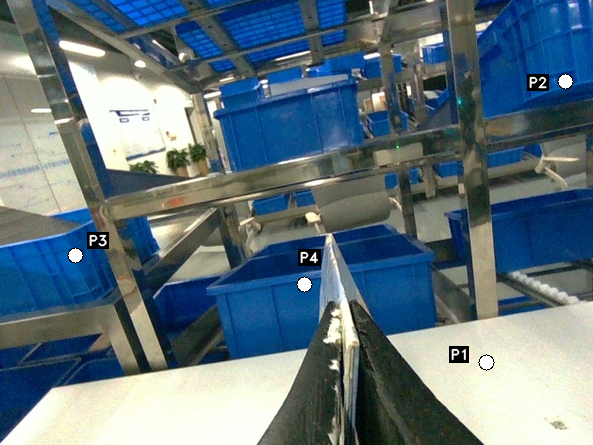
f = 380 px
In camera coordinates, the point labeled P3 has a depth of thirty-one inches.
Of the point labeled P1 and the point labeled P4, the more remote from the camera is the point labeled P4.
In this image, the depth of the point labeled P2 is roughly twenty-two inches.
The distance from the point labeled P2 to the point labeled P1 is eighteen inches.
